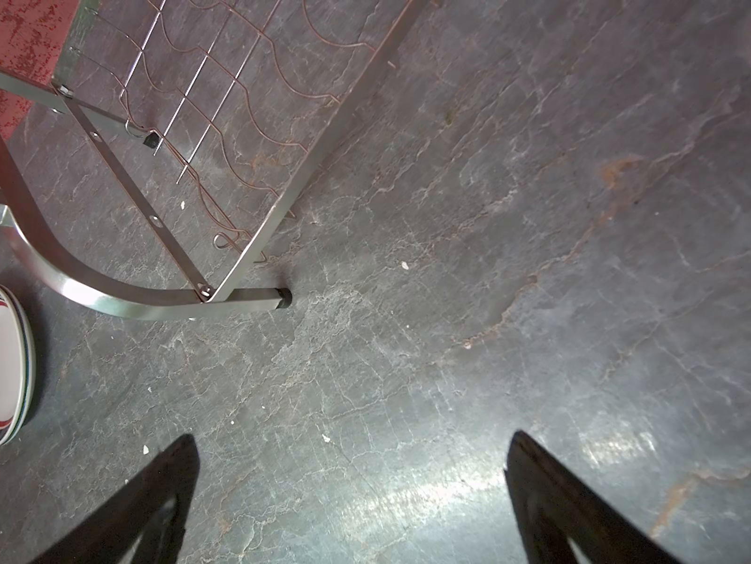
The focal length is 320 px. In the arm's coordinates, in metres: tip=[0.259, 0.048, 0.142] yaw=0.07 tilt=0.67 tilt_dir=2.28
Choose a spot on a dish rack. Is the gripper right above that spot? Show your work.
Dish rack: pixel (4, 206)
Where the gripper would land: (433, 367)
Error right in the image ≈ -0.165 m
Error up in the image ≈ 0.083 m
Image right, in the arm's axes = (cos(yaw), sin(yaw)) = (cos(0.07), sin(0.07)) = (0.998, 0.070)
Image up, in the arm's axes = (-sin(yaw), cos(yaw)) = (-0.070, 0.998)
Move = error right × image right + error up × image up = -0.165 × (0.998, 0.070) + 0.083 × (-0.070, 0.998) = (-0.170, 0.071) m
Goal = tip + move = (0.259, 0.048) + (-0.170, 0.071) = (0.089, 0.119) m
Distance to move = √((-0.170)² + 0.071²) = 0.184 m
Lined up (within 0.02 m)? 0.184 ≥ 0.02, so no
